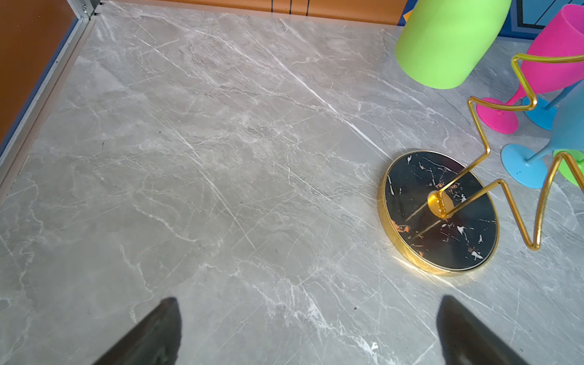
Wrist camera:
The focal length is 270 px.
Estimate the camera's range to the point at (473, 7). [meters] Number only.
0.201

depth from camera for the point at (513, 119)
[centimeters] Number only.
44.9

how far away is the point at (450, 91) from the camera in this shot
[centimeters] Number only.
46.7

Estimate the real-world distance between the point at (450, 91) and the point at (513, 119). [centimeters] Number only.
11.6

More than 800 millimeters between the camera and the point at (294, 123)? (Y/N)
N

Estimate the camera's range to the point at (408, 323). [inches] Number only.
12.0

